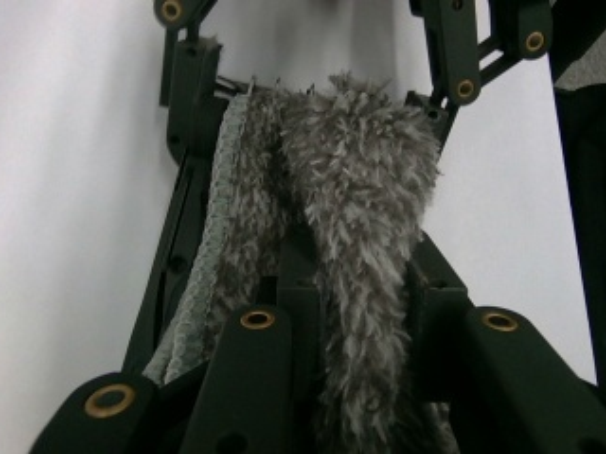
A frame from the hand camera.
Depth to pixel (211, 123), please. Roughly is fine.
~0.12 m
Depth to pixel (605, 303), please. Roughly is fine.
~0.24 m
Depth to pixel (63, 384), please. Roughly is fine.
~0.13 m
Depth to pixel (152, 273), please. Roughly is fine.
~0.14 m
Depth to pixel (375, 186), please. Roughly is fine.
~0.08 m
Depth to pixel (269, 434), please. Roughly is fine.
~0.05 m
